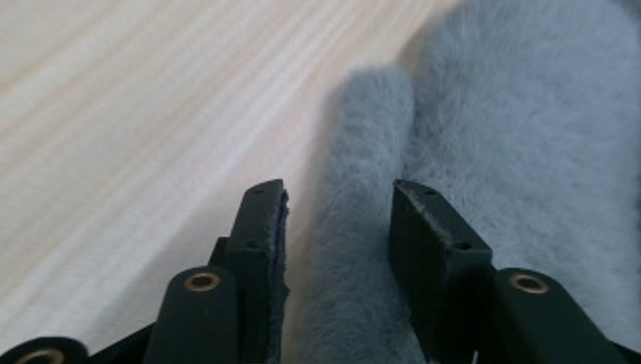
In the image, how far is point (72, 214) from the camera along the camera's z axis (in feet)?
0.404

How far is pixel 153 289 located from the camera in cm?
11.9

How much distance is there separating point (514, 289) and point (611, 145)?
0.105 metres

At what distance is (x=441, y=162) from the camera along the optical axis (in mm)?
136

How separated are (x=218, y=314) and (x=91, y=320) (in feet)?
0.242

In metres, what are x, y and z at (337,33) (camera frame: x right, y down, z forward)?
(0.007, -0.060, 0.170)

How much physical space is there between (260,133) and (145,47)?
5.5 centimetres

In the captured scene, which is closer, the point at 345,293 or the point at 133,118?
the point at 345,293

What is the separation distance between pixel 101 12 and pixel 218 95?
5.7cm

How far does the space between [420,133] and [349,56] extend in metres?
0.045

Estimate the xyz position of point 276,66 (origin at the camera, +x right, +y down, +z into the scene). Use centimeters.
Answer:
(-1.7, -4.4, 15.8)

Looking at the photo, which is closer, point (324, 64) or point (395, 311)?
point (395, 311)

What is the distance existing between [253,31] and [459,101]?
0.269ft

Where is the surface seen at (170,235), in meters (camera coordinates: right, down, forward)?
(-0.046, 0.017, 0.126)

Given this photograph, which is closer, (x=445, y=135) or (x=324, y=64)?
(x=445, y=135)

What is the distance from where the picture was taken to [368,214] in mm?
120

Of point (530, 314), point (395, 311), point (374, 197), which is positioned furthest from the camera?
point (374, 197)

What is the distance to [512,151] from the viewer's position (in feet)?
0.452

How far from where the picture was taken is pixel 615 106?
150 millimetres

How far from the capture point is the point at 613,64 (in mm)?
156

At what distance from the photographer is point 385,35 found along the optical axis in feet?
0.573

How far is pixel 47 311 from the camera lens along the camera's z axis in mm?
112

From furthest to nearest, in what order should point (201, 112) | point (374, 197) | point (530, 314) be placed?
point (201, 112), point (374, 197), point (530, 314)
